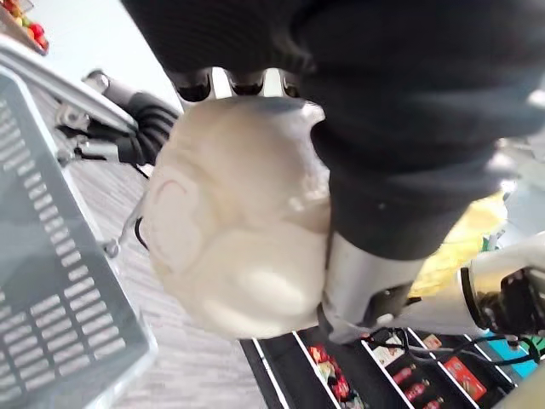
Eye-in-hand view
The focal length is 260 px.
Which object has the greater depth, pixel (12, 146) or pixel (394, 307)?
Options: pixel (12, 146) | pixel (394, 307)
pixel (12, 146)
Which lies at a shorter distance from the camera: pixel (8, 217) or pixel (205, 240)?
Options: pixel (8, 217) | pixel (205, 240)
pixel (205, 240)
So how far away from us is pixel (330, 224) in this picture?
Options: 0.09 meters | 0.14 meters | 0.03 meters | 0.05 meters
0.09 meters
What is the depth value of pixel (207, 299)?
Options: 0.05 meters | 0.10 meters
0.10 meters
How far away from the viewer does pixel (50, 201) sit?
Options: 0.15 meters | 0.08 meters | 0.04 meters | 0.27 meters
0.27 meters
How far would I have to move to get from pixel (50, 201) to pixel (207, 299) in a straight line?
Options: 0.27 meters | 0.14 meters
0.27 meters
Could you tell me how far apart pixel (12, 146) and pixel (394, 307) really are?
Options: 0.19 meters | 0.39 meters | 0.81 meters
0.39 meters
